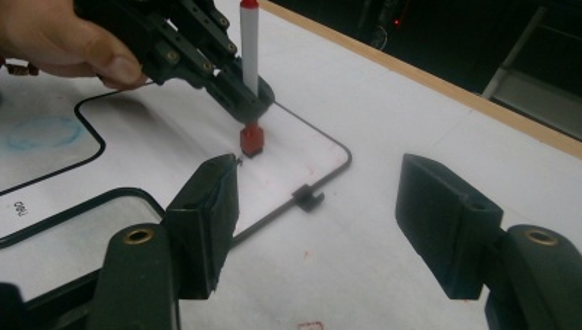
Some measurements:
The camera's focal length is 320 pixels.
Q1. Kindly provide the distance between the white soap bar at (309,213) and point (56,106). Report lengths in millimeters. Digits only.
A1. not visible

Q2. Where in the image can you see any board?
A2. (299,150)

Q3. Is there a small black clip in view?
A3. yes

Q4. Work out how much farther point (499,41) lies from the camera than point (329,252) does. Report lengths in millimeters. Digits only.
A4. 1215

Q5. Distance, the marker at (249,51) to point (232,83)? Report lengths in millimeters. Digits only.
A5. 26

